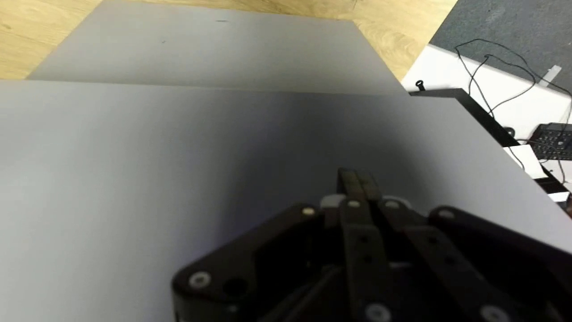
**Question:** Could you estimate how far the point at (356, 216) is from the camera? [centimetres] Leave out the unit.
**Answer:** 12.4

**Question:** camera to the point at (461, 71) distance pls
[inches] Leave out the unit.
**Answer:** 35.7

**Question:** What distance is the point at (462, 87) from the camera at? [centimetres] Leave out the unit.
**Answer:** 94.2

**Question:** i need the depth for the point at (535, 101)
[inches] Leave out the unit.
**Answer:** 39.8

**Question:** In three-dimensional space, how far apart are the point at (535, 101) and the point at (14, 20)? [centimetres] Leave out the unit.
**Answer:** 131.8

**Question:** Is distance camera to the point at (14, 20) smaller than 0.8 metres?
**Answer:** Yep.

